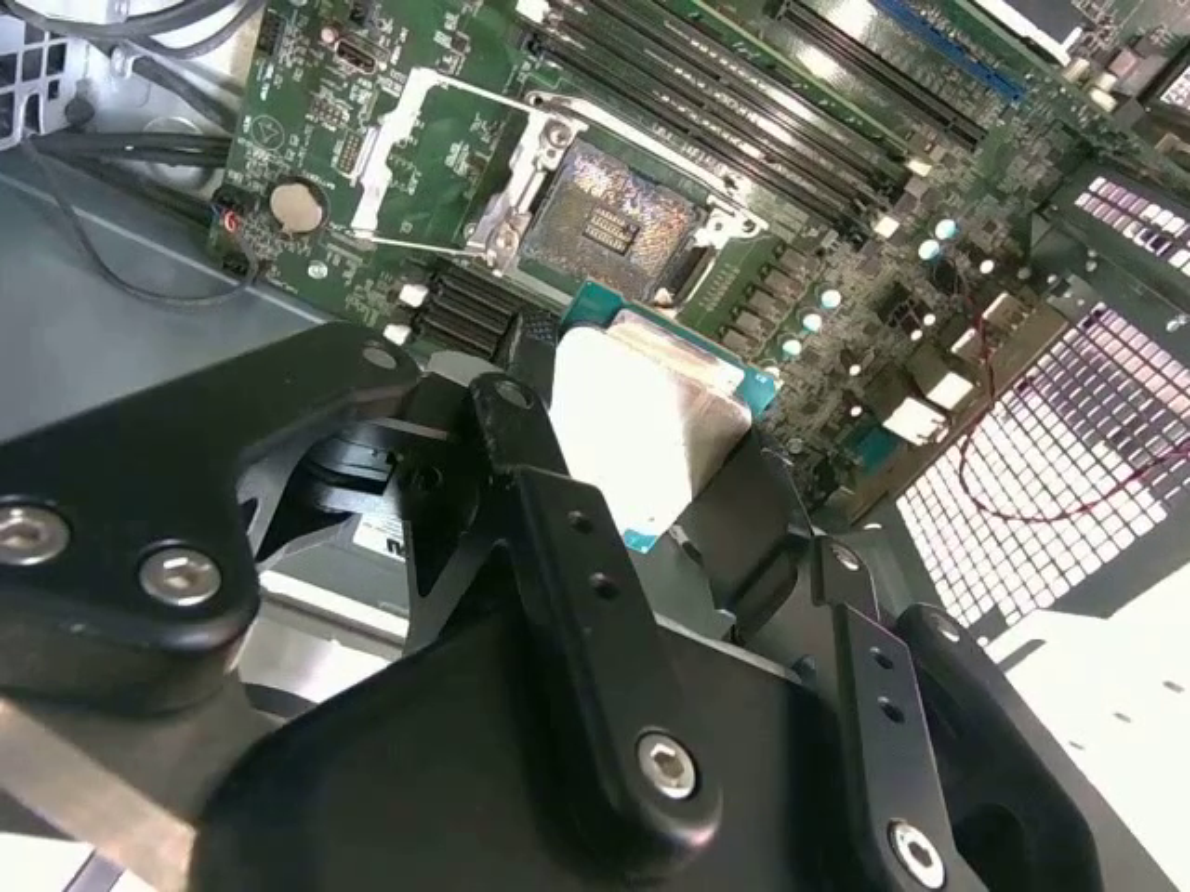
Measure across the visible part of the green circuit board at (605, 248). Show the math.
Actual size ~ 31.5 cm
Edges: (253, 248), (1029, 248)
Size in the image = 1029 - 253 = 776 px
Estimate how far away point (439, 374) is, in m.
0.116
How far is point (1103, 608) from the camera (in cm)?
21.2
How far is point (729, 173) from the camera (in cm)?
28.0
